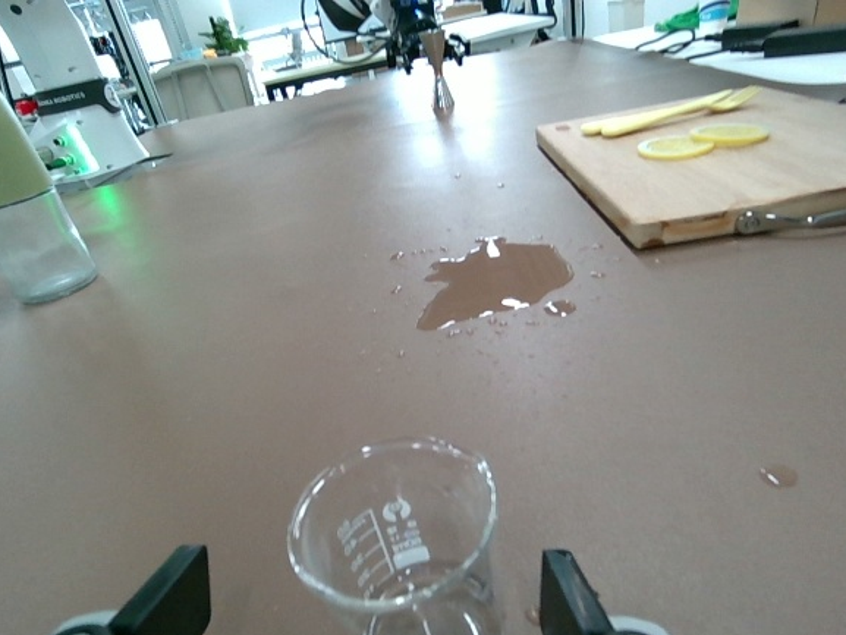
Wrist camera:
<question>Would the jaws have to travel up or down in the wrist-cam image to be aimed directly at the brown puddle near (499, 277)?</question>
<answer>up</answer>
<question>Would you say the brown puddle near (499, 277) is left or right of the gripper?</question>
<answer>right</answer>
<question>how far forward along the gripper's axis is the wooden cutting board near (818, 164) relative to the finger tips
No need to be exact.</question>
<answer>233 millimetres</answer>
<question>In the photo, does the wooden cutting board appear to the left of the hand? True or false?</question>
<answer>false</answer>
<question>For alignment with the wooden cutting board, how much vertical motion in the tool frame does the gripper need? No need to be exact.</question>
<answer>up: 162 millimetres</answer>
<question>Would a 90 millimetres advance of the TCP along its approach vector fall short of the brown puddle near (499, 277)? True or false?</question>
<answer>true</answer>
